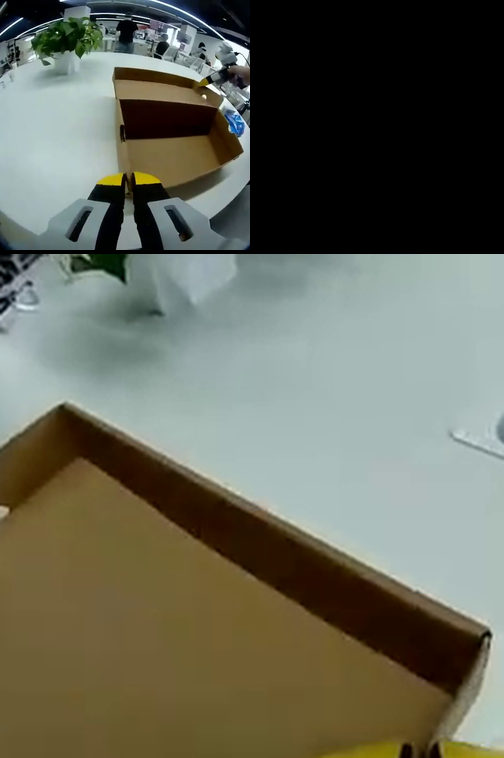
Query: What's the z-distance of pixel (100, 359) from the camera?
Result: Around 22.7 inches
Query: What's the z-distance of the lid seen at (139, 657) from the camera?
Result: Around 7.6 inches
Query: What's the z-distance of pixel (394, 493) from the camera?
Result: Around 11.2 inches
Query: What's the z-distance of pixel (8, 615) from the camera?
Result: Around 9.3 inches
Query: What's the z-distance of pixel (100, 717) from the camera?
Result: Around 7.1 inches
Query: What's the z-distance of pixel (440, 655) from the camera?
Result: Around 5.5 inches
